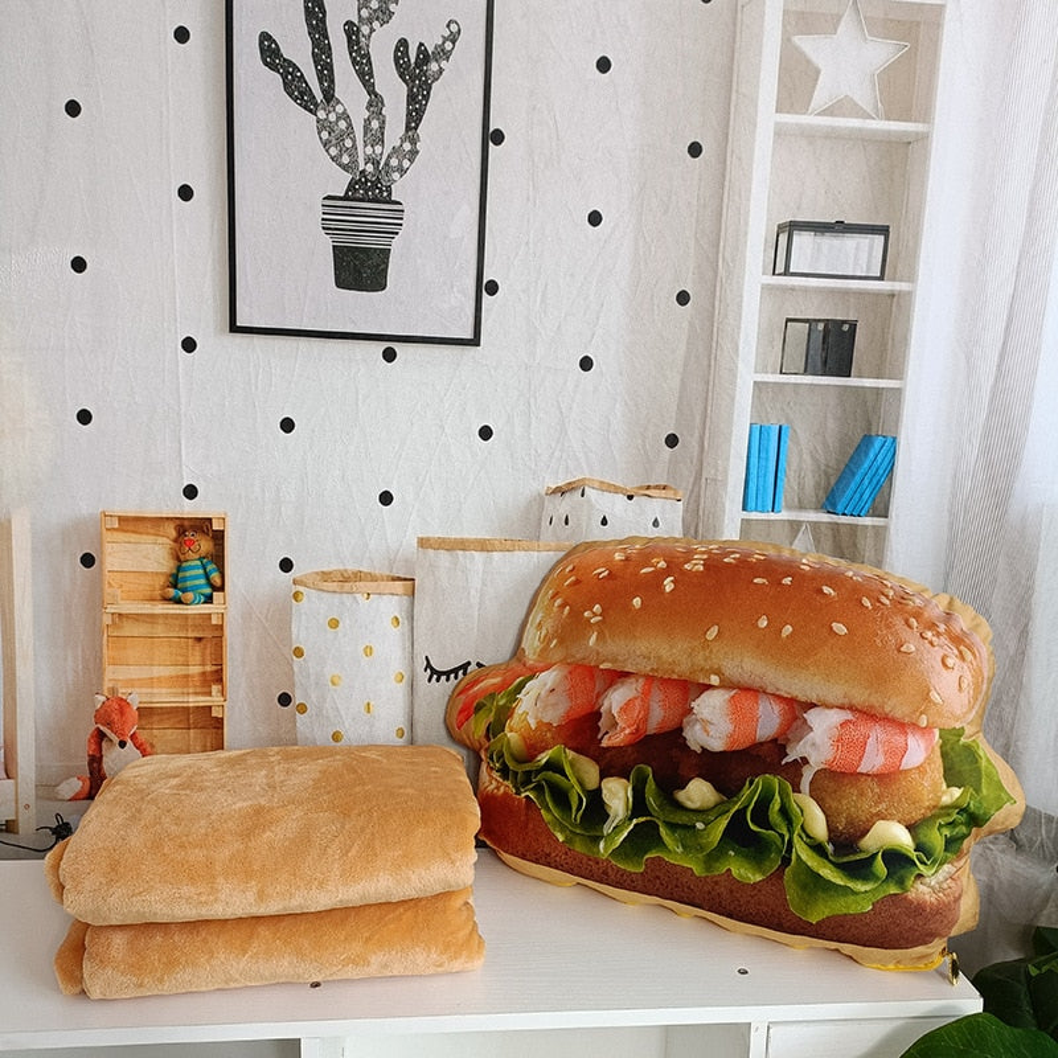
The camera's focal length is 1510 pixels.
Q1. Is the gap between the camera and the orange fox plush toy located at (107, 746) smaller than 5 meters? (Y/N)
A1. Y.

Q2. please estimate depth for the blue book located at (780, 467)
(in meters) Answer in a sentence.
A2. The z-distance from the camera to the blue book located at (780, 467) is 3.57 meters.

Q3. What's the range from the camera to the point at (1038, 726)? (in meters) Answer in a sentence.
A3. Measured from the camera, the point at (1038, 726) is 3.04 meters away.

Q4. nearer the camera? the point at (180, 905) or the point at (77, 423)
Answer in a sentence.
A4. Depth-wise, of the point at (180, 905) and the point at (77, 423), the nearer is the point at (180, 905).

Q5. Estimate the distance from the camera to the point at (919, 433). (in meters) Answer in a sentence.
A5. Looking through the camera, the point at (919, 433) is about 3.26 meters away.

